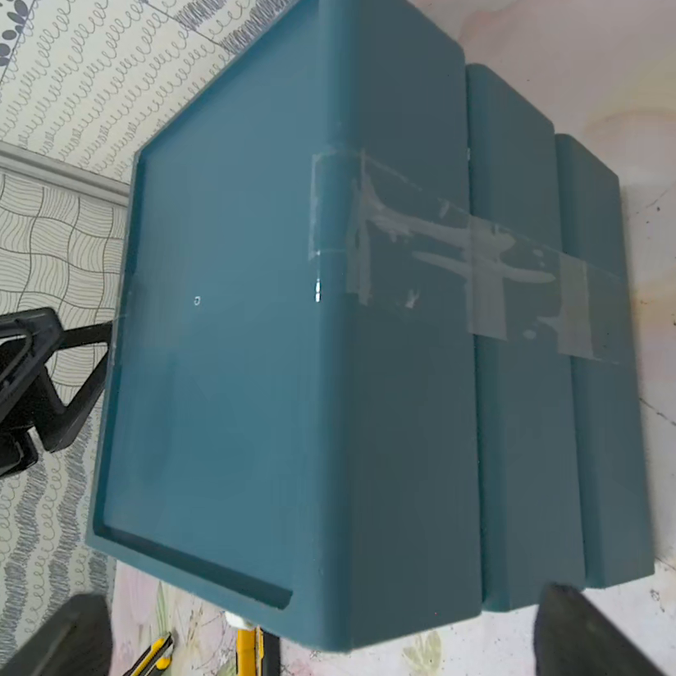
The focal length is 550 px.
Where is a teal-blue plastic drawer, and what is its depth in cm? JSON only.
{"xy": [287, 485], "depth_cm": 16.4}
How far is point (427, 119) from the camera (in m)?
0.197
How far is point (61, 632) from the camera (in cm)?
8.1
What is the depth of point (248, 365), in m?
0.192
